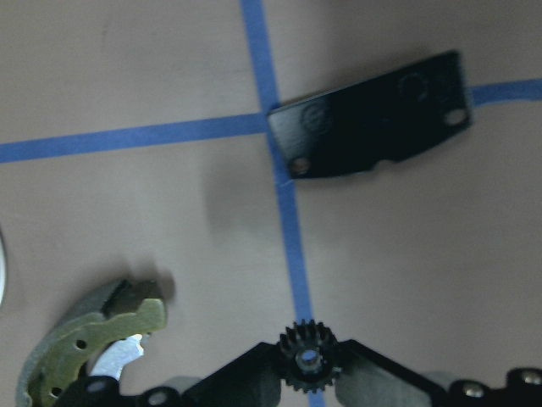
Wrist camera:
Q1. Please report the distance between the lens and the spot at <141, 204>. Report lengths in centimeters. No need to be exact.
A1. 21cm

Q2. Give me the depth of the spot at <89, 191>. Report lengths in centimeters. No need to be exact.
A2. 21cm

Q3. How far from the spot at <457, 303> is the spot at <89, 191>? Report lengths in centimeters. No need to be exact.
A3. 21cm

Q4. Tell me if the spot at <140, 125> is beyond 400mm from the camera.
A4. nope

